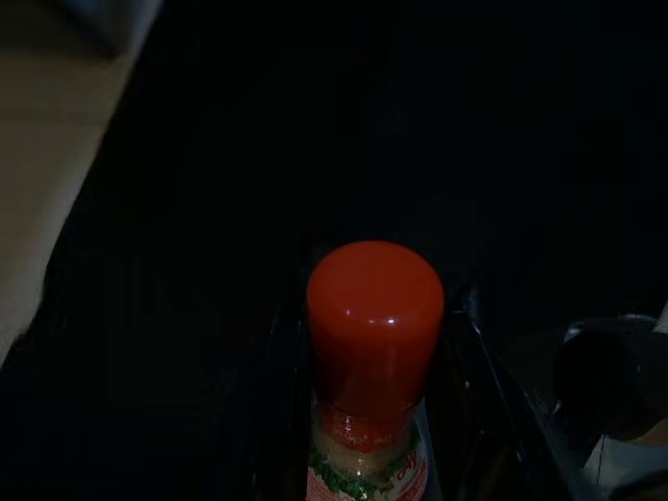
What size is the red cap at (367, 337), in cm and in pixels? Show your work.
Physical size ≈ 3.5 cm
Opposite edges: (352, 415), (386, 242)
Size in the image = √((386 - 352)² + (415 - 242)²) = 176 px
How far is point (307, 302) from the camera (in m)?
0.074
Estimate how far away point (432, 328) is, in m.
0.072
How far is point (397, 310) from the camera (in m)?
0.069
